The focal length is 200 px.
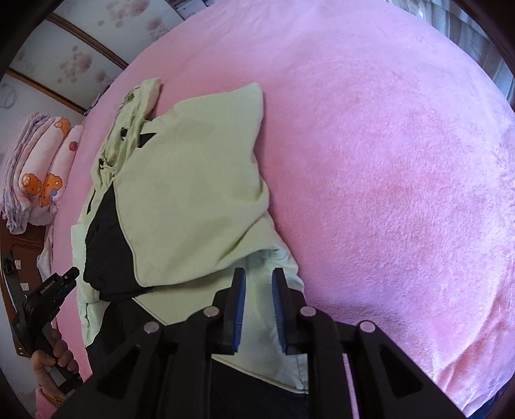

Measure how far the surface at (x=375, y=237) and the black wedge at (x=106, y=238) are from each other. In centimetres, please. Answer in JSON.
{"result_cm": 37.4}
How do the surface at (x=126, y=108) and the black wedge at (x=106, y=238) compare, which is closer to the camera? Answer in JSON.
{"result": "black wedge at (x=106, y=238)"}
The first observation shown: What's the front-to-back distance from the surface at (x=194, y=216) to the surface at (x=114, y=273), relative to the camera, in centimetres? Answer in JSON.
{"result_cm": 6.5}
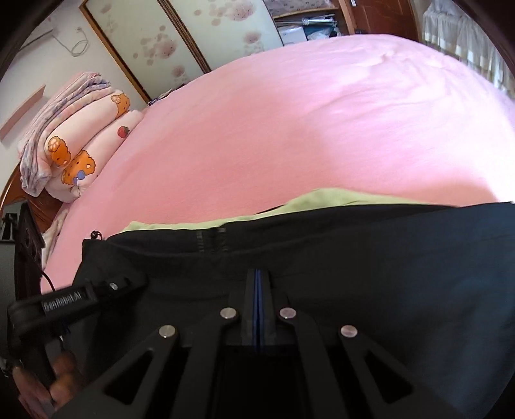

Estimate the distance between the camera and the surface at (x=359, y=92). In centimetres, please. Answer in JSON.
{"result_cm": 23.3}
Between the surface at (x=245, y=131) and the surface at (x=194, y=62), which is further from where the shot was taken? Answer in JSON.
{"result": "surface at (x=194, y=62)"}
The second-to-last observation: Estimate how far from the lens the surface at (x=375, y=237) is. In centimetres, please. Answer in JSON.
{"result_cm": 13.3}
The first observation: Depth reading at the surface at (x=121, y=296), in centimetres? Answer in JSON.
{"result_cm": 23.1}
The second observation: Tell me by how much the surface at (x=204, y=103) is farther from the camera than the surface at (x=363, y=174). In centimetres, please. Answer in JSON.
{"result_cm": 33.4}
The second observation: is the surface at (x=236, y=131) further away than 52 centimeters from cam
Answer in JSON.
{"result": false}
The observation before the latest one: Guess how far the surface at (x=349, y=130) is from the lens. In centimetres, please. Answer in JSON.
{"result_cm": 15.3}
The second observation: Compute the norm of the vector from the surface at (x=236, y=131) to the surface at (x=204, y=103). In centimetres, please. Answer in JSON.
{"result_cm": 31.0}
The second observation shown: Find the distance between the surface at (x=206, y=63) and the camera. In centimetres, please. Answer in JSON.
{"result_cm": 135.1}
